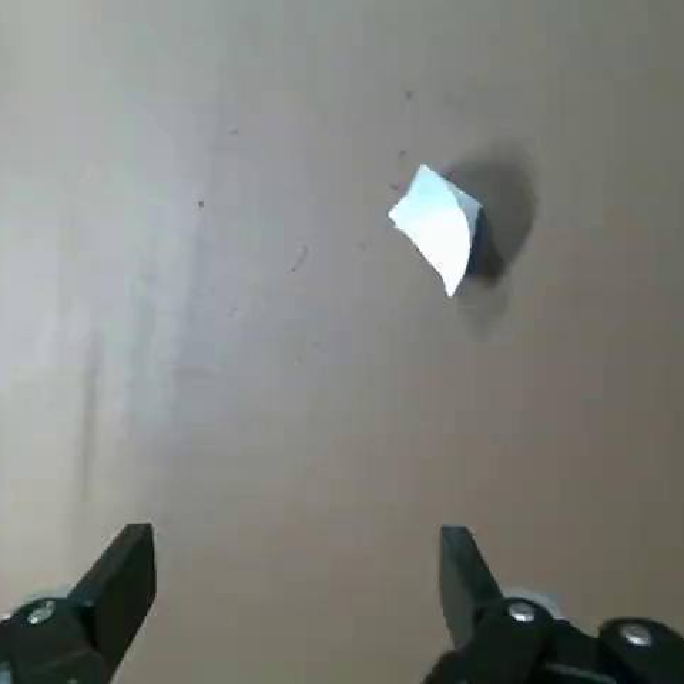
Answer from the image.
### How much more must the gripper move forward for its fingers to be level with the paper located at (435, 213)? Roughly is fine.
It's 18cm.

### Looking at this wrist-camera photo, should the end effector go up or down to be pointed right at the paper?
That's a move up.

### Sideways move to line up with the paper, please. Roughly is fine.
I'd say 7cm right.

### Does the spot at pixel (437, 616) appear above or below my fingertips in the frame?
The spot at pixel (437, 616) appears below the fingertips in the frame.

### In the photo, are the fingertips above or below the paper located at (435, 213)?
The fingertips appear below the paper located at (435, 213) in the photo.

